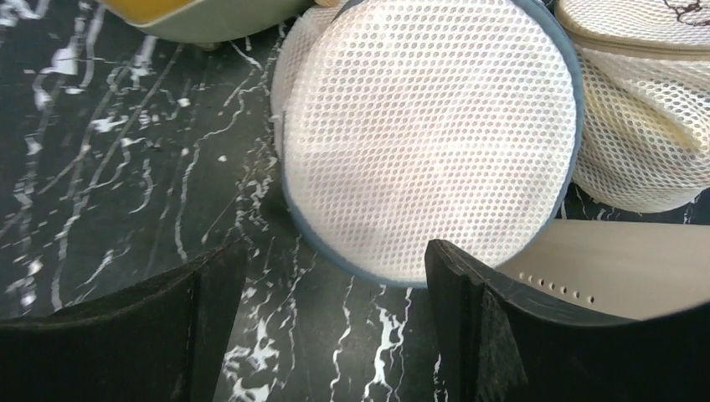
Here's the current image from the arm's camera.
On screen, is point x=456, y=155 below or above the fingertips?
Above.
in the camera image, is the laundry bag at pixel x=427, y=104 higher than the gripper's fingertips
Yes.
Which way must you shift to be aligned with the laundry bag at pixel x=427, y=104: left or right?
Right.
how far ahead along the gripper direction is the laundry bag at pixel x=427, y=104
8 cm.
